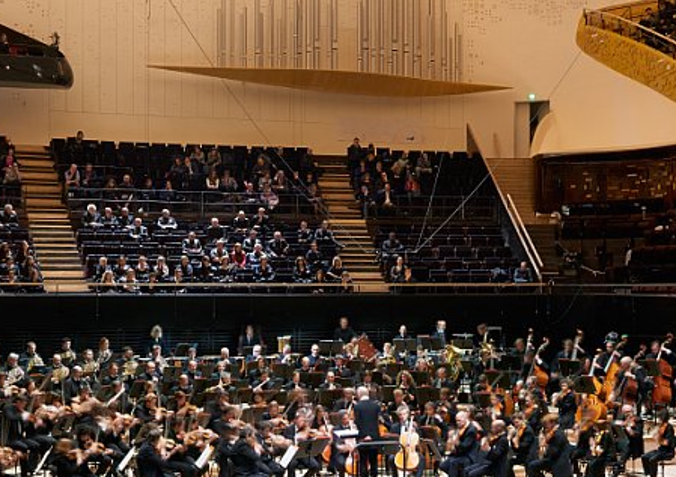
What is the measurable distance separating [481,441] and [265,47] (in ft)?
52.2

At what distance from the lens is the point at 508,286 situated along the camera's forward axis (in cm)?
2286

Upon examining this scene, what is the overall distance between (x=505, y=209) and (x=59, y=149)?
9972 millimetres

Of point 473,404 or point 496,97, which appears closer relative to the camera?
point 473,404

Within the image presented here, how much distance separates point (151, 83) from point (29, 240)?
641 cm

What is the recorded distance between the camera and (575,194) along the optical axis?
28.5m

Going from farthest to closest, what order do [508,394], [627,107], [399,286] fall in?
[627,107]
[399,286]
[508,394]

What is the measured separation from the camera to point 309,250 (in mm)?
23135

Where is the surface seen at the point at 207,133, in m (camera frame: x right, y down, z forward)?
(-3.11, -2.51, 27.82)

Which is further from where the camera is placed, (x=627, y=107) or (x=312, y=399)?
(x=627, y=107)

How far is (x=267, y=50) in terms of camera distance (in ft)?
91.0

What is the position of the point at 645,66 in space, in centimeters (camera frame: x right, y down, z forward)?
(572, -320, 2170)

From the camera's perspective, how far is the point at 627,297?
840 inches

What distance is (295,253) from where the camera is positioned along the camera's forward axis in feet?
75.6

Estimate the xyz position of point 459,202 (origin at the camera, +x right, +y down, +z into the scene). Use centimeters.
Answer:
(276, -83, 2664)

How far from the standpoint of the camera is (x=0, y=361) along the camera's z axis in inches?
763

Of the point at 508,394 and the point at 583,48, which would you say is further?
the point at 583,48

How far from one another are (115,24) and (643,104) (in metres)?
12.2

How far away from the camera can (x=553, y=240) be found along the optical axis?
26.7 meters

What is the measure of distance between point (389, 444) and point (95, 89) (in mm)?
16366

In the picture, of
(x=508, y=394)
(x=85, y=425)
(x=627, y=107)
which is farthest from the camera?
(x=627, y=107)

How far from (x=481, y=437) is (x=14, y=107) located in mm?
16192

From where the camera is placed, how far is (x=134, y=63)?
2718 cm
